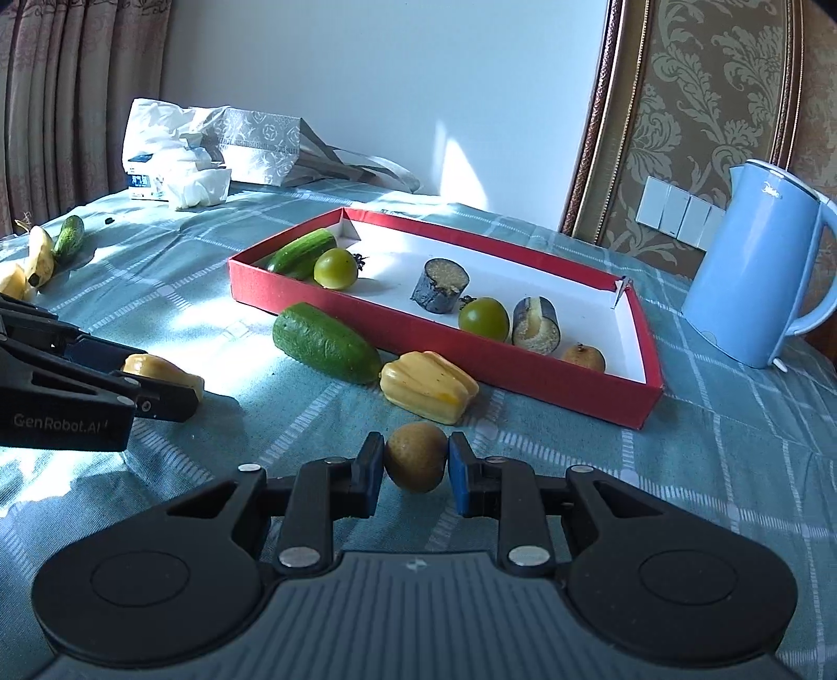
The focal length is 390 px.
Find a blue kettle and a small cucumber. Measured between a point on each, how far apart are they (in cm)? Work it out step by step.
Blue kettle: at (745, 296), depth ≈ 32.5 cm
Small cucumber: at (306, 333), depth ≈ 21.8 cm
Offset in the image plane ≈ 44.1 cm
Depth offset = 32.5 - 21.8 = 10.7 cm
Straight-line distance = √(offset in the image plane² + depth offset²) = √(44.1² + 10.7²) = 45.4 cm
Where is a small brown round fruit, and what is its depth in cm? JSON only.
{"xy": [417, 447], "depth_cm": 13.2}
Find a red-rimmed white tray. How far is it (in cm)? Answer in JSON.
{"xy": [396, 246], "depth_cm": 40.5}
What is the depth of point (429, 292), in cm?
29.1
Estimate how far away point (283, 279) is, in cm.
25.1
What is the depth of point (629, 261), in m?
0.542
